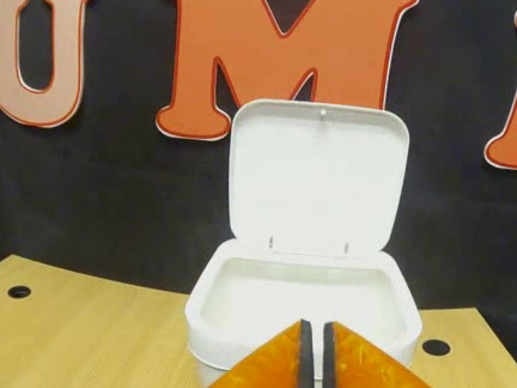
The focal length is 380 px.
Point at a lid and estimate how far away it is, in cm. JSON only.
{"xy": [316, 153], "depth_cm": 39.2}
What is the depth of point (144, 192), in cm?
57.7
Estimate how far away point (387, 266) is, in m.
0.393
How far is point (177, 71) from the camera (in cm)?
49.6
